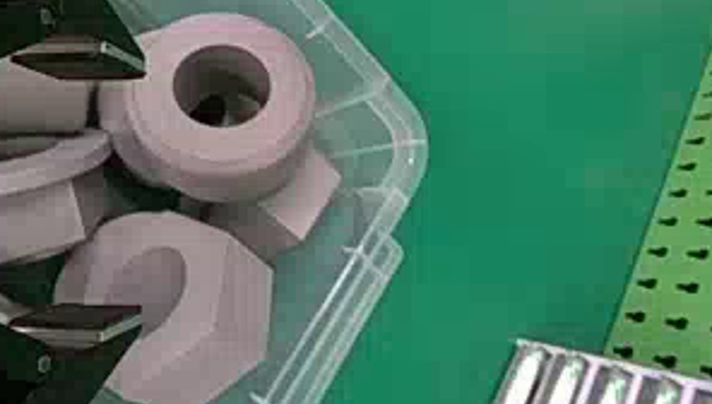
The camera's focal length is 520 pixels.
Distance from camera: which is greater, point x=150, y=150 or point x=477, y=200? point x=477, y=200
Do you think point x=508, y=167 or point x=614, y=251 is closer to the camera? point x=508, y=167
Estimate the distance between the camera and point x=333, y=222. Give it in cm. 33 centimeters
What's the range from the camera to point x=25, y=217 in cm? 25 centimeters
Give the depth of point x=184, y=309 relative to the camera. Give it in cm. 24 centimeters
I'd like to know the distance between point x=150, y=150 and point x=614, y=251. Give it in cm. 61 centimeters
